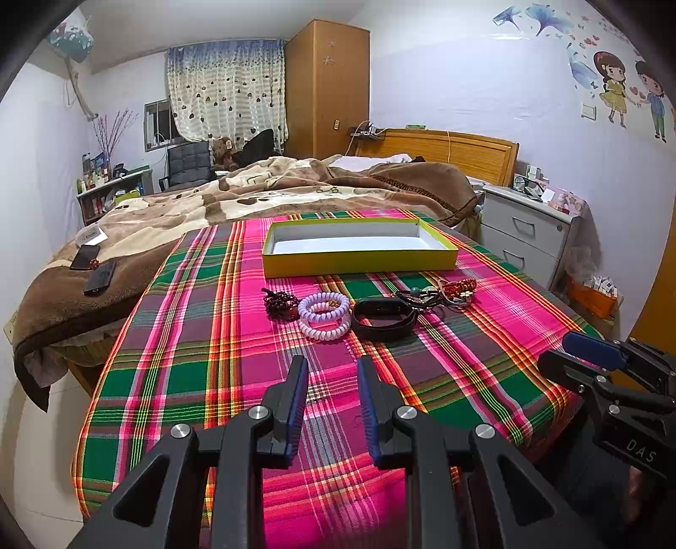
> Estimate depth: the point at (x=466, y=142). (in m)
Somewhere near 1.213 m.
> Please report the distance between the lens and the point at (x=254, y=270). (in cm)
Estimated at 35.4 cm.
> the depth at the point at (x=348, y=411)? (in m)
Looks like 0.174 m.
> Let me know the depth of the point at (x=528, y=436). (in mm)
That's 139 mm.
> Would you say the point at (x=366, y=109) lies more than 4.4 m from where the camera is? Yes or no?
no
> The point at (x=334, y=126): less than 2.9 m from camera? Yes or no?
yes
